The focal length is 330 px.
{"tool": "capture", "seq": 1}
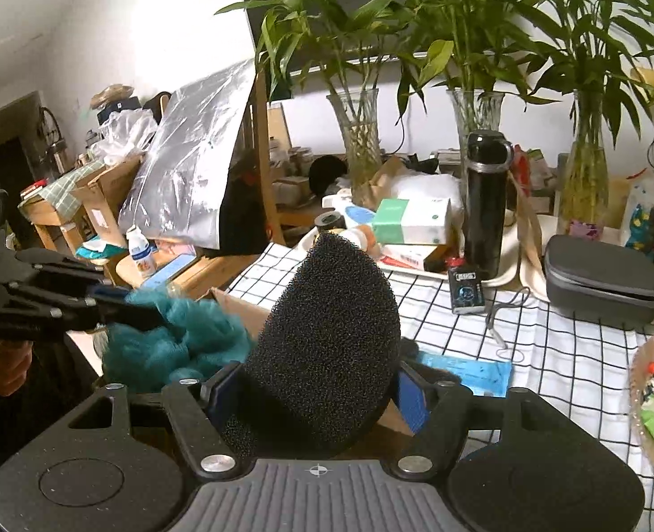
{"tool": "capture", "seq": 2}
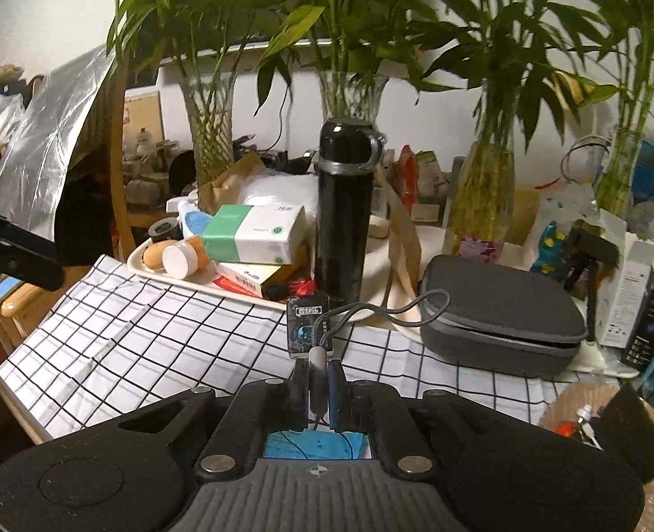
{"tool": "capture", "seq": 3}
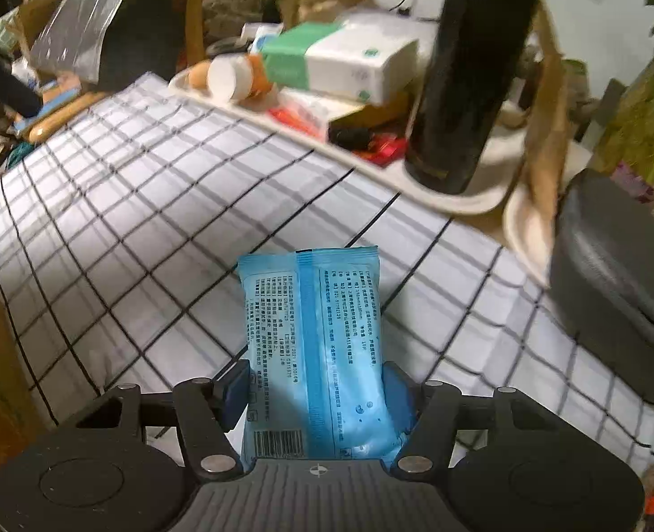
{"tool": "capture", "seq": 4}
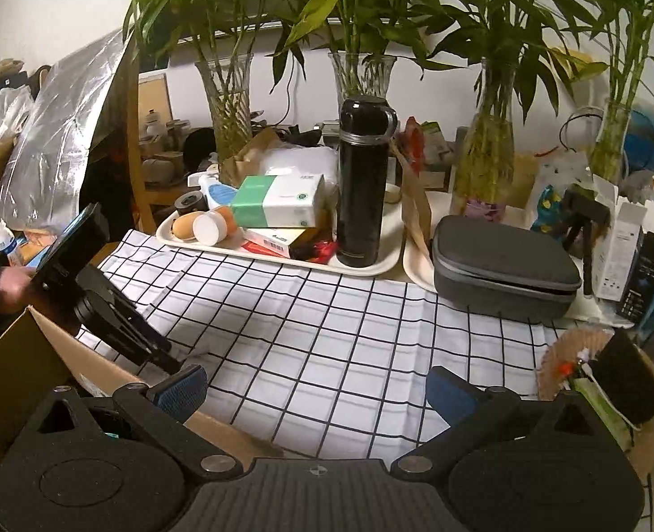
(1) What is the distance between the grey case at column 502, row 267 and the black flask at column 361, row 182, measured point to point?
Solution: 21 cm
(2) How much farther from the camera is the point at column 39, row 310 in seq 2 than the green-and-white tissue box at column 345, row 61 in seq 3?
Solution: 26 cm
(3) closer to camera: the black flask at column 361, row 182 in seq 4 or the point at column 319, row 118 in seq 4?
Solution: The black flask at column 361, row 182 in seq 4
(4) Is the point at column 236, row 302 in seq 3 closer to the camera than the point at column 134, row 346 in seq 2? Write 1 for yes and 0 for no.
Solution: 1
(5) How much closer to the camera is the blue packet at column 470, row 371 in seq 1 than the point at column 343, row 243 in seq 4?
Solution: 12 cm
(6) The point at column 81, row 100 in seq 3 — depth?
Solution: 45 cm
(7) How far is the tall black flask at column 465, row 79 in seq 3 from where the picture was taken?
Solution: 19 cm
